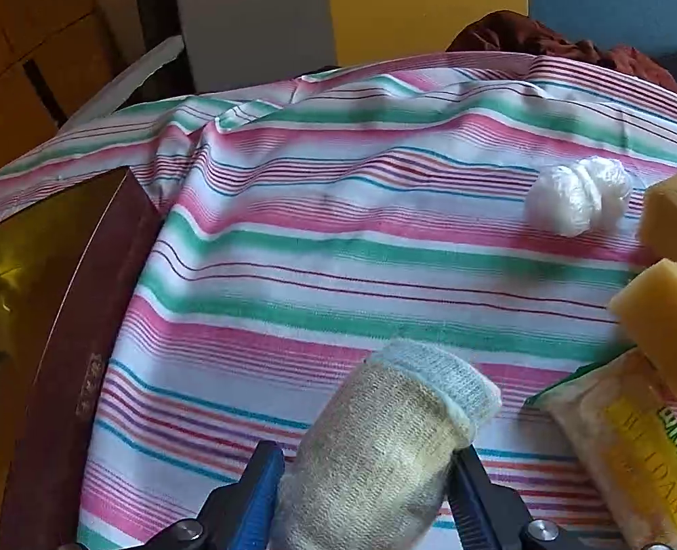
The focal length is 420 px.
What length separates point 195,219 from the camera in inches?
10.40

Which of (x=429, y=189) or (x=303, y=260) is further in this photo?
(x=429, y=189)

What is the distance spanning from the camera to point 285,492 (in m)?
0.091

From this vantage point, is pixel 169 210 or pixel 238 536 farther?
pixel 169 210

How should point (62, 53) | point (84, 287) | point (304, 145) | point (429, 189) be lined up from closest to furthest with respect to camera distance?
point (84, 287) < point (429, 189) < point (304, 145) < point (62, 53)

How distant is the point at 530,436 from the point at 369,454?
9.2 centimetres

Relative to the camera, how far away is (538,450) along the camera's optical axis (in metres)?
0.139

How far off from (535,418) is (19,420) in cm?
29.6

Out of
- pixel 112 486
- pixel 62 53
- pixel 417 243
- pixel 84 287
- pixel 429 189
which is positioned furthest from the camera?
pixel 62 53

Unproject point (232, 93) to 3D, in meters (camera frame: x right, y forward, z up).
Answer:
(-0.122, 0.441, 0.213)

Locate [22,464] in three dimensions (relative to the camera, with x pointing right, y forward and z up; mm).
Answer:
(-131, 120, -70)

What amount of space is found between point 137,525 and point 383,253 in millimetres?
178

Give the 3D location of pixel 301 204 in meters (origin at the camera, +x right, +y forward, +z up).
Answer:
(-0.022, 0.246, 0.042)

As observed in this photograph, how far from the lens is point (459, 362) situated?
0.105m

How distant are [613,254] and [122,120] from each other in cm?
50.3

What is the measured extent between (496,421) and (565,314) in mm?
66

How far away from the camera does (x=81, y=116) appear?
0.639 meters

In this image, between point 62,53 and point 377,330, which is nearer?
point 377,330

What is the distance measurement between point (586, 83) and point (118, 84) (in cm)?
81.3

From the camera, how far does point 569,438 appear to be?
13.2 cm

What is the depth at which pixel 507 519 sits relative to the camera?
6.9cm

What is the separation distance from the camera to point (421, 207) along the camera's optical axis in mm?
235

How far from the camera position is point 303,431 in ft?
0.534
